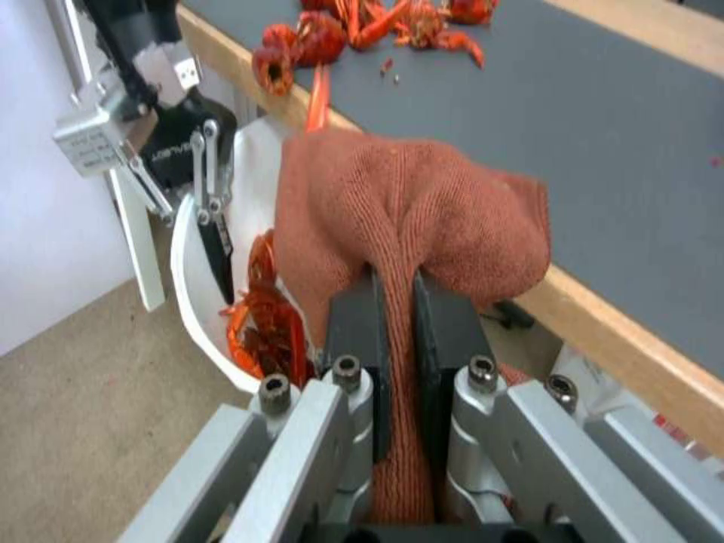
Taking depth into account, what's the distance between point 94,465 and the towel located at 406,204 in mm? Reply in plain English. Estimated: 928 mm.
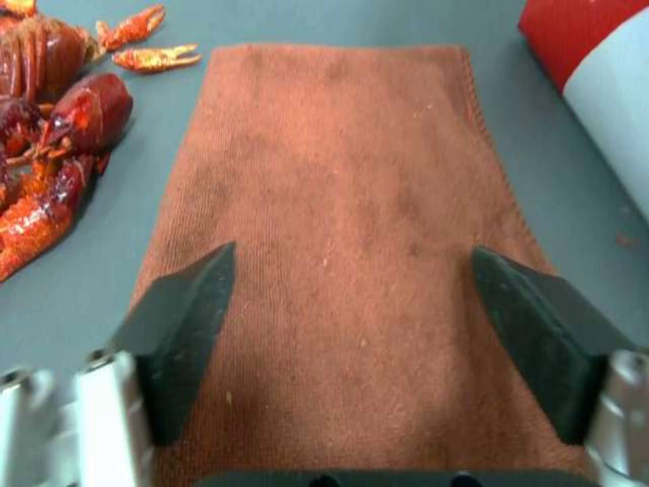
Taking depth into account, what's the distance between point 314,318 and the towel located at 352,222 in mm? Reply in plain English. Estimated: 41 mm.
